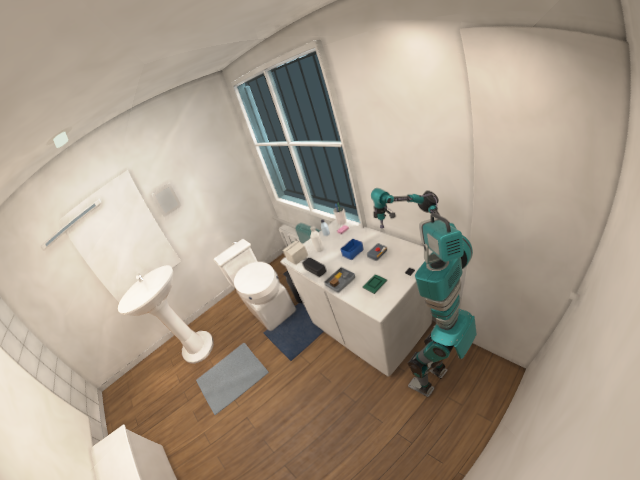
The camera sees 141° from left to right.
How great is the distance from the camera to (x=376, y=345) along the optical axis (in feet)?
5.307

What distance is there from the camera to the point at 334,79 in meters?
1.441

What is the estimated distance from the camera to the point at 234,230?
3.038m

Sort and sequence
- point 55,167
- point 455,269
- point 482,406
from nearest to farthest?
point 455,269 < point 482,406 < point 55,167

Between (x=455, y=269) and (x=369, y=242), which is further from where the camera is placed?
(x=369, y=242)

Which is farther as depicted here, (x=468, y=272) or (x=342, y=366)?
(x=342, y=366)

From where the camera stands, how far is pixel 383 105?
1321mm

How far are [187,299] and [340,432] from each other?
7.529 feet

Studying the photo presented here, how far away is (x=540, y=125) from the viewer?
28.62 inches

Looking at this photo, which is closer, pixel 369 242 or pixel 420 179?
pixel 420 179

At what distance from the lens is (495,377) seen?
1.500 metres

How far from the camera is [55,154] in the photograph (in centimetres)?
138.8

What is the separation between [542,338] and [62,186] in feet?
13.557

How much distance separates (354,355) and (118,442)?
2.218 m

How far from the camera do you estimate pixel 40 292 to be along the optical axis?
1.548m

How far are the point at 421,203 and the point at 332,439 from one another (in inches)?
68.44

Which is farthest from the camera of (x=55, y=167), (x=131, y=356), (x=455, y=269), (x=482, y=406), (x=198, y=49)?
(x=131, y=356)

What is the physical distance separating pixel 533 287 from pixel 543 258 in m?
0.225

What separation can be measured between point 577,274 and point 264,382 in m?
2.455

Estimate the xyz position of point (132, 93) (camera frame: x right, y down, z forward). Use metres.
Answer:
(-1.410, -1.102, 1.378)

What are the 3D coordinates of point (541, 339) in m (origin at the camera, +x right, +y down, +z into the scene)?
(1.497, 0.672, 1.215)

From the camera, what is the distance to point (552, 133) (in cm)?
70.1

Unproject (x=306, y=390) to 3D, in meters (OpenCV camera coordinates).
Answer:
(-0.113, 1.258, 1.924)
